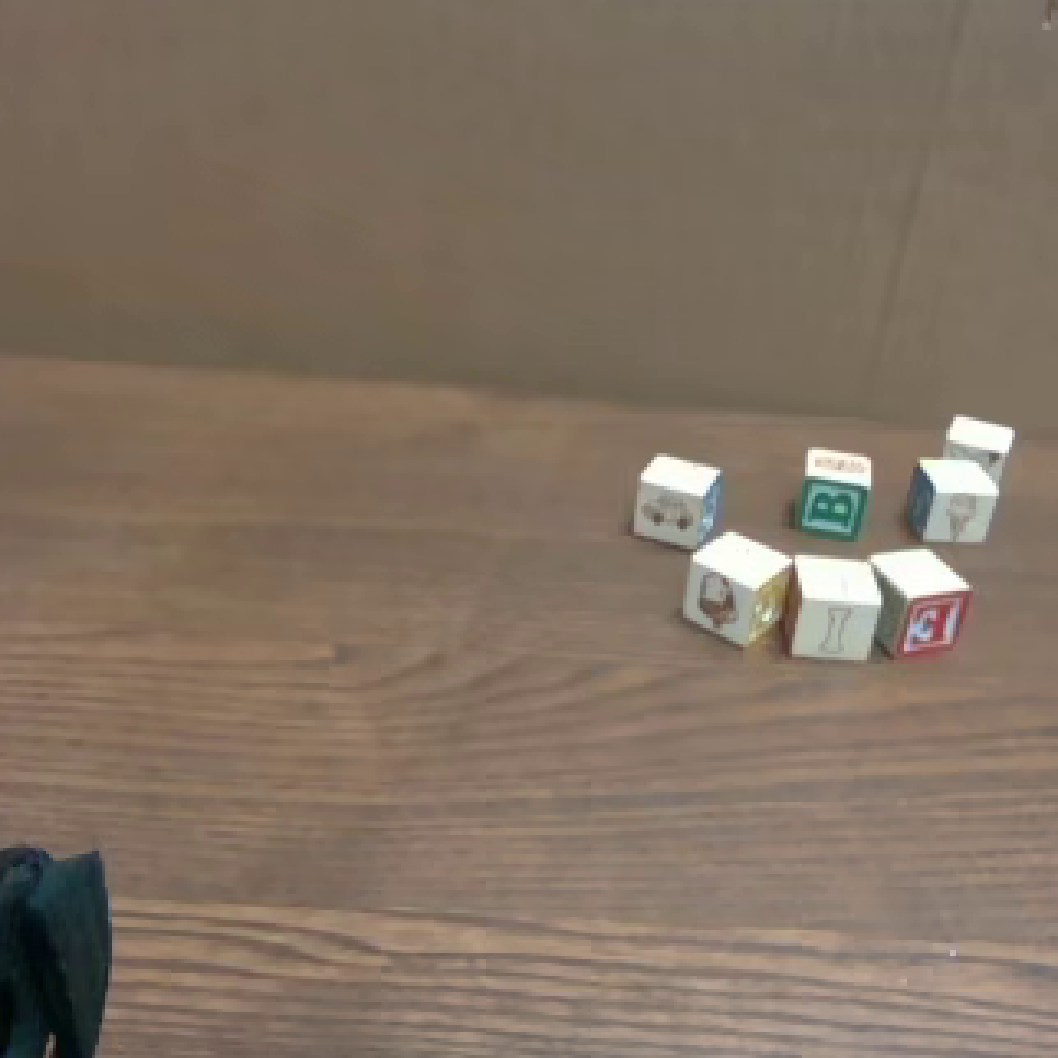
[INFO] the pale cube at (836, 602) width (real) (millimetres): 33
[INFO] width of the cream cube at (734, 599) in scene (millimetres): 37
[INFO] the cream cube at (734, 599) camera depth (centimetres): 40.6
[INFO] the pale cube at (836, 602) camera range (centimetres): 39.6
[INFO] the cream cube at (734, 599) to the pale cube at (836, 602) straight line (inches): 1.5
